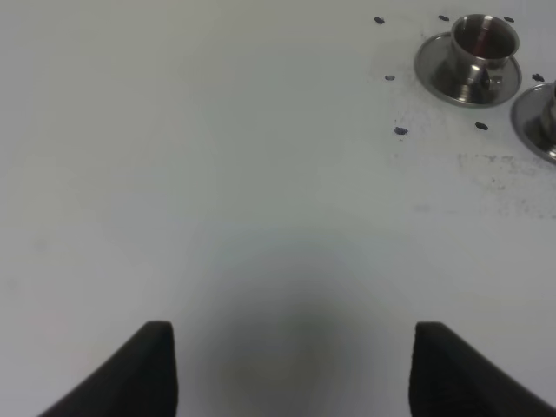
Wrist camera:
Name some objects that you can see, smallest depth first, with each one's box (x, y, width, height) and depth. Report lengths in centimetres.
- metal saucer: [511, 83, 45, 80], 45.2 cm
- metal cup: [447, 14, 73, 76], 45.8 cm
- metal saucer: [414, 32, 107, 76], 47.1 cm

